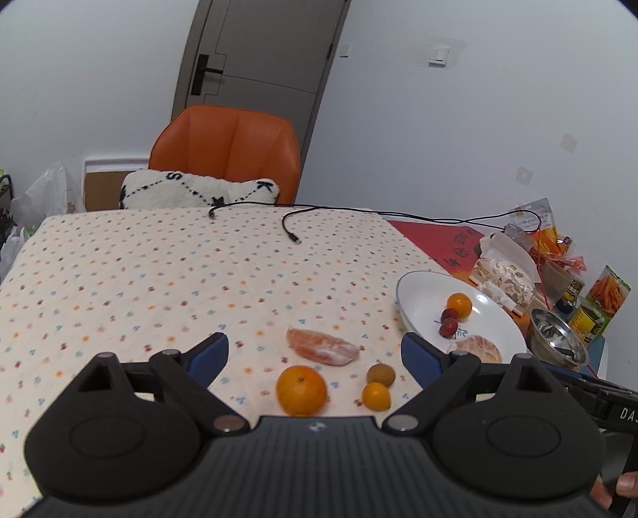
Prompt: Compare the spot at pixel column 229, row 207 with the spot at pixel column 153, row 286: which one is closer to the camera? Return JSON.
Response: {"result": "spot at pixel column 153, row 286"}

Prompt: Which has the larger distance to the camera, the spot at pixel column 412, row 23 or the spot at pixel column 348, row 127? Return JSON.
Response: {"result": "spot at pixel column 348, row 127"}

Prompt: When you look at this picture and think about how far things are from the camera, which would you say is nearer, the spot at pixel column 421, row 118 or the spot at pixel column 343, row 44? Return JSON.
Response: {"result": "spot at pixel column 421, row 118"}

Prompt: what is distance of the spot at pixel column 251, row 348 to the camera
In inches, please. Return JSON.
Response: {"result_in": 10.7}

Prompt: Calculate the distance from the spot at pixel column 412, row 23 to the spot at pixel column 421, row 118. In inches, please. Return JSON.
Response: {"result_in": 21.2}

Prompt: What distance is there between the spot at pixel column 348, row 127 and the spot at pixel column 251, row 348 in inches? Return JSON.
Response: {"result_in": 58.4}

